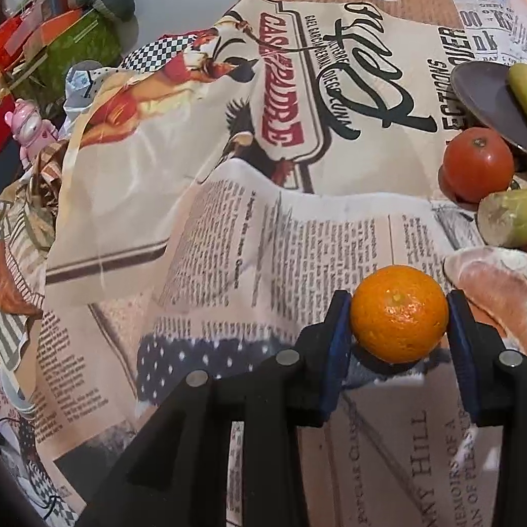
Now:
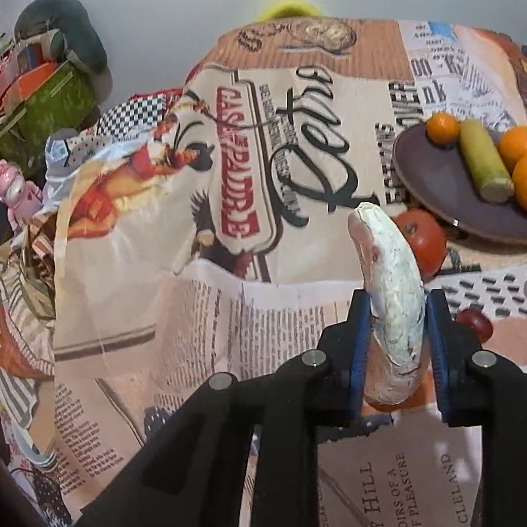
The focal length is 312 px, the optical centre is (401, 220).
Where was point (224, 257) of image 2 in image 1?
[262, 160]
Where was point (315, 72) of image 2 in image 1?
[365, 7]
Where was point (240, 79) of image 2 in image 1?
[284, 9]
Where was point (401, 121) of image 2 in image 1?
[453, 61]
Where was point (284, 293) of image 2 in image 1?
[328, 204]
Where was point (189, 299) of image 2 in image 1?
[215, 202]
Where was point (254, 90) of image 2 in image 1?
[299, 20]
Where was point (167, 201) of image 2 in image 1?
[201, 106]
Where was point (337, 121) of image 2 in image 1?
[388, 52]
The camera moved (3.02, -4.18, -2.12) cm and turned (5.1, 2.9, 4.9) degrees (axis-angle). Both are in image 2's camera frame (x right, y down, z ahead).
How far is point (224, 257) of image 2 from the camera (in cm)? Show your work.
In image 1: (262, 160)
Lens distortion: too large to triangulate
Depth by eye ≈ 20.7 cm
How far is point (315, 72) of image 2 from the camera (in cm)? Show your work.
In image 1: (365, 7)
Lens distortion: too large to triangulate
Depth by eye ≈ 39.3 cm
